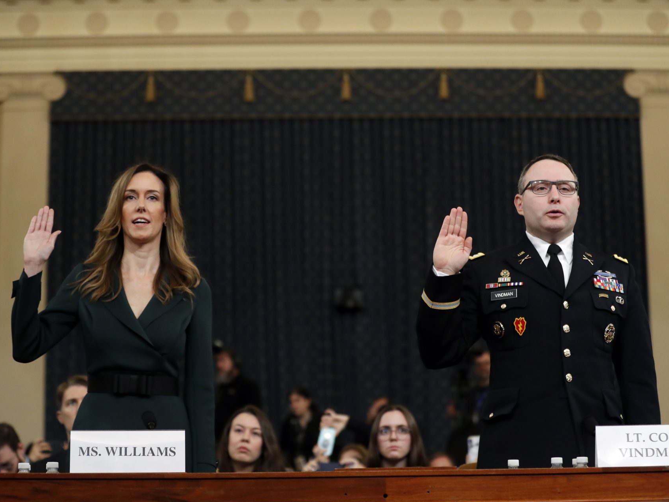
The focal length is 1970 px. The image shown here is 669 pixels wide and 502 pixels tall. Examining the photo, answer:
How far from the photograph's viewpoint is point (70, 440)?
170 inches

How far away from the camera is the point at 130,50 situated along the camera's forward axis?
18.8 m

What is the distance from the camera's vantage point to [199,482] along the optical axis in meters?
4.02

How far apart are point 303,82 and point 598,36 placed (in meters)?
2.83

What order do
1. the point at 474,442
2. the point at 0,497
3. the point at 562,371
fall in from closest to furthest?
1. the point at 0,497
2. the point at 562,371
3. the point at 474,442

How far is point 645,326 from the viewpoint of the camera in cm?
574

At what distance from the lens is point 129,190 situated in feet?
18.5

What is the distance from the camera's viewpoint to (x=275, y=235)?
18.7 m

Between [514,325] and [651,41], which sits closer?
[514,325]

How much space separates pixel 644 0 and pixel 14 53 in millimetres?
6034

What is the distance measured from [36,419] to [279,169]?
10.9 feet

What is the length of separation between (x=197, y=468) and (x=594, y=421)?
106 cm

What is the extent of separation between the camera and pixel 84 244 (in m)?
18.4

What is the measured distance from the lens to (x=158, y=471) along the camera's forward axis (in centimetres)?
429

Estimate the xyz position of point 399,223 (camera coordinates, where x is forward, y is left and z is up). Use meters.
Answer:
(18.69, -0.61, 0.26)

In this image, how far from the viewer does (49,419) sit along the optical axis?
17.7m

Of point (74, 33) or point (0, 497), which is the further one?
point (74, 33)

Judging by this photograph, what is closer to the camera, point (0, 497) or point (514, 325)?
point (0, 497)

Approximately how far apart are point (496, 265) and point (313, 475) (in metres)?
1.88

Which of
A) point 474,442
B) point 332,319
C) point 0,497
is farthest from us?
point 332,319

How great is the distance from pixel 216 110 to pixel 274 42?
2.80 feet

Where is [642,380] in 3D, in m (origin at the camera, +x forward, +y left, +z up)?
(5.49, -0.86, -0.36)

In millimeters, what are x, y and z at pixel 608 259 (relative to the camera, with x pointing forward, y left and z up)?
(5889, -818, -25)
